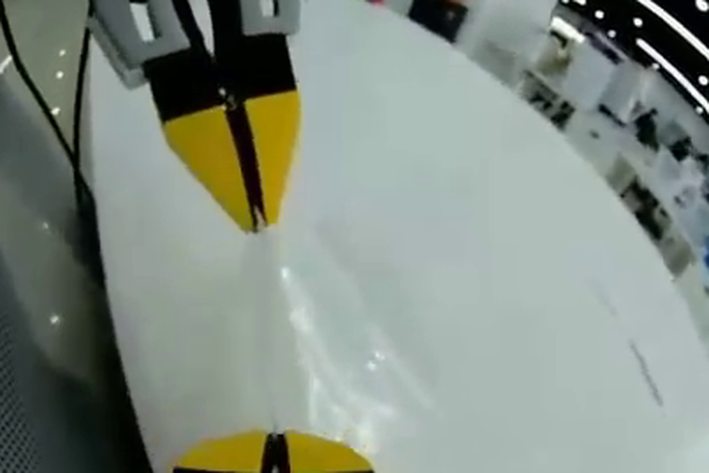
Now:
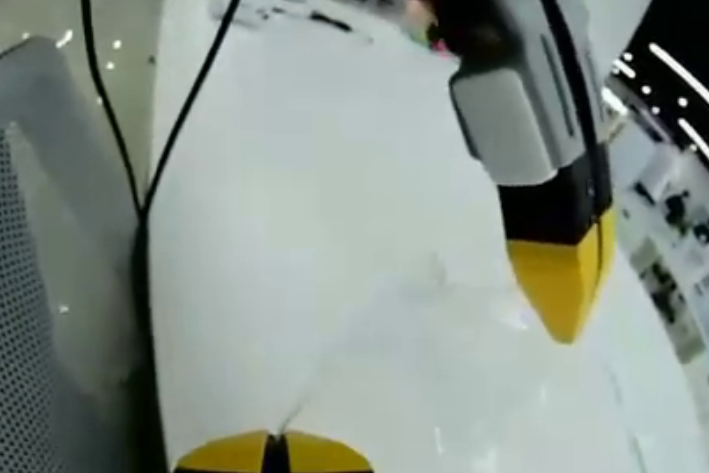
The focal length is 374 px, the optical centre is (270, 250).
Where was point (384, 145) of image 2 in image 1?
[325, 97]
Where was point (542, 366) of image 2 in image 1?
[522, 290]
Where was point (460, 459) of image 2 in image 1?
[444, 393]
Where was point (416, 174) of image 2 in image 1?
[361, 120]
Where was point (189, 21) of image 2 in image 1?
hidden
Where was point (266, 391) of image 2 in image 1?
[223, 346]
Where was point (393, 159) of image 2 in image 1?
[336, 109]
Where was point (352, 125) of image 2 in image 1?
hidden
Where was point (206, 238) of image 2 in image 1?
[149, 209]
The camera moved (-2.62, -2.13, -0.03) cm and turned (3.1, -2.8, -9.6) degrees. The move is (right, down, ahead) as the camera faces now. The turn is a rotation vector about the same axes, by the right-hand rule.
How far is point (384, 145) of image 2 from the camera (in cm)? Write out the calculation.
In image 1: (325, 97)
Lens distortion: too large to triangulate
Depth ≈ 49.1 cm
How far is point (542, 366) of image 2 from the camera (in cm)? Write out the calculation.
In image 1: (522, 290)
Lens distortion: too large to triangulate
Depth ≈ 31.1 cm
